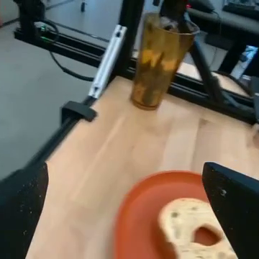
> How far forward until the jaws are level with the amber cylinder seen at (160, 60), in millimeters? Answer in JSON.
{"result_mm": 312}
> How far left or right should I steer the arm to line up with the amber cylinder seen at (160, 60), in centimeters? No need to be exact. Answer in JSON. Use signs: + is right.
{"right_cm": 8}
